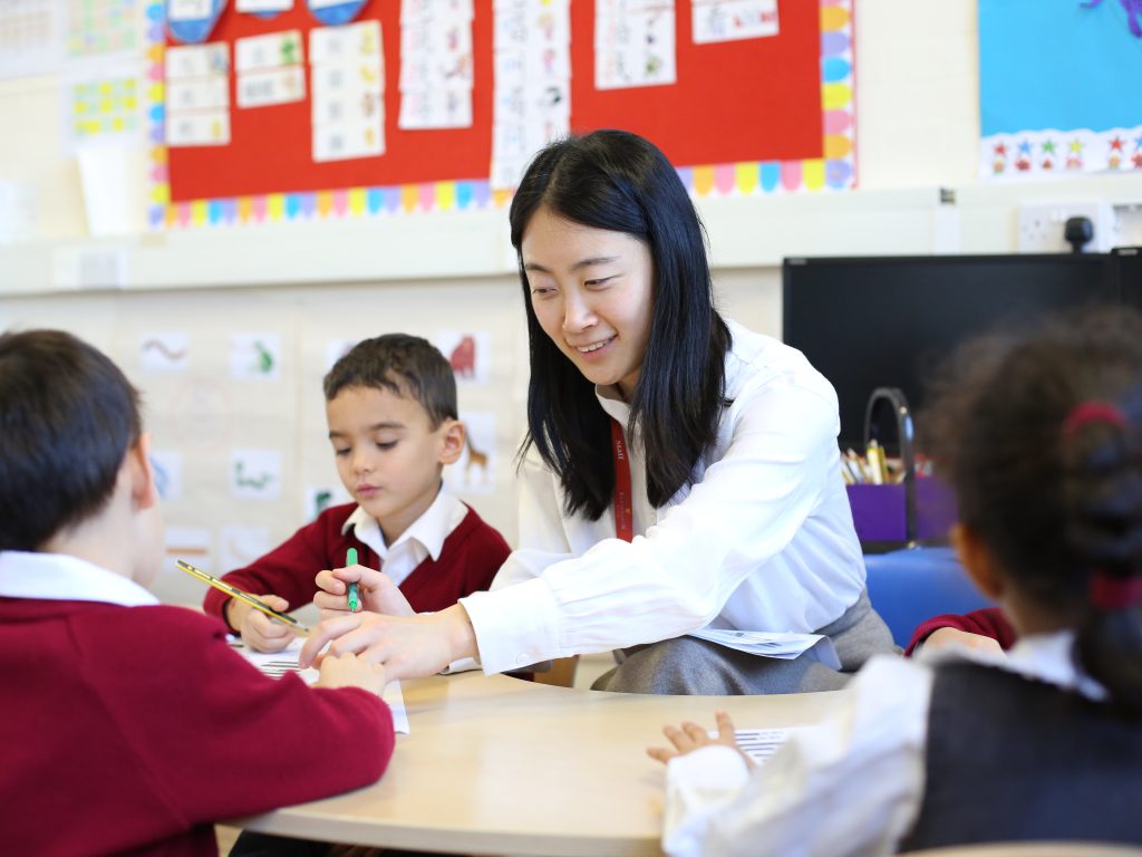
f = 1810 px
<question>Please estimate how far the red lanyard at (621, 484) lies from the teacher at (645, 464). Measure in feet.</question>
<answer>0.2</answer>
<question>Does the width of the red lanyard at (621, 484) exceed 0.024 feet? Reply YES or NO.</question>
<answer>YES</answer>
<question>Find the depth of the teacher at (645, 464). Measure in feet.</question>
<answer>7.0</answer>
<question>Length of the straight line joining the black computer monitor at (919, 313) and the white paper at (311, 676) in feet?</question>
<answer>4.0</answer>
